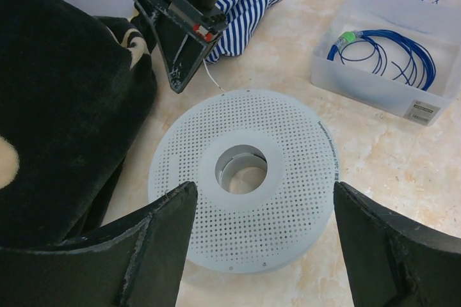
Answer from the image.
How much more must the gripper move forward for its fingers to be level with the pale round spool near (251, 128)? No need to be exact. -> Still 0.13 meters.
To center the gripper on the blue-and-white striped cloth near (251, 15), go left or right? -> I'm going with left.
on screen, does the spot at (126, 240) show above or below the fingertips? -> In the image, the spot at (126, 240) is below the fingertips.
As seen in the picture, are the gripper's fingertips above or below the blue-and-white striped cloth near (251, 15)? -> In the picture, the gripper's fingertips are below the blue-and-white striped cloth near (251, 15).
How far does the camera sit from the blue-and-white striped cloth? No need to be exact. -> Depth: 0.43 meters.
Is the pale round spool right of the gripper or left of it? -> From what I can see, left.
